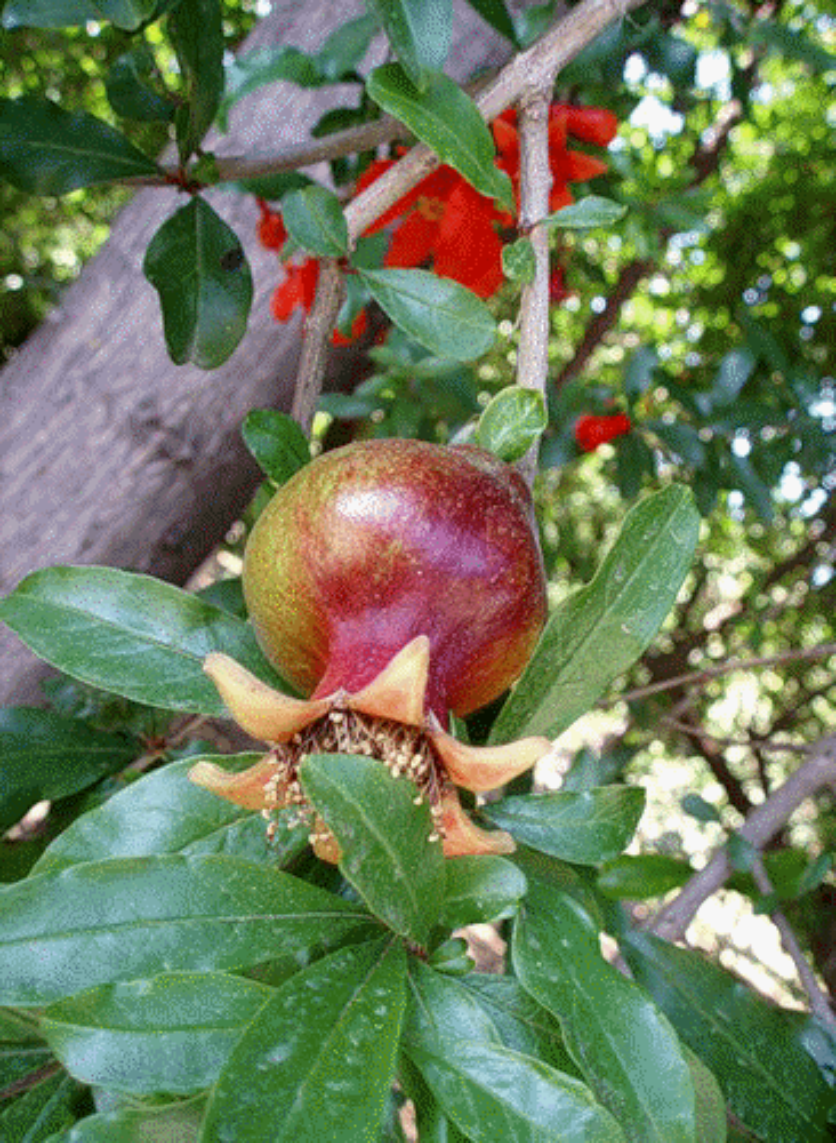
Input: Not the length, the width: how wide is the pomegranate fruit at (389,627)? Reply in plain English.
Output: A gripper closing on the pomegranate fruit at (389,627) needs an opening of about 44 millimeters.
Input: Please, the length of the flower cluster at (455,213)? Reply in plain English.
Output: A ruler laid along the flower cluster at (455,213) would read about 85 millimeters.
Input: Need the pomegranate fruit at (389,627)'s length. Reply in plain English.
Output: Tip to tip, the pomegranate fruit at (389,627) measures about 63 millimeters.
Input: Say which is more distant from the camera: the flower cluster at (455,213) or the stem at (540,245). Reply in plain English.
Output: Given the flower cluster at (455,213) and the stem at (540,245), the farther one from the lens is the flower cluster.
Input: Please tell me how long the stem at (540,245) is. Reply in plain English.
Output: Lengthwise, the stem at (540,245) comes in at around 71 millimeters.
